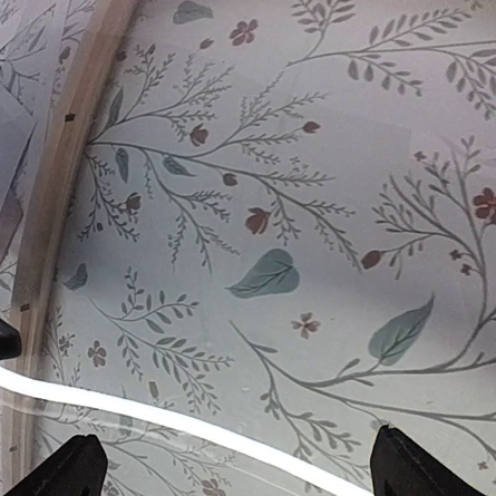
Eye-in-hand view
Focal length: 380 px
Going by the hand-eye camera, the hand must shift toward the wood strip at pixel (90, 69) up.
Only counting the approach direction, the wood strip at pixel (90, 69) is forward of the fingertip plane by 172 mm.
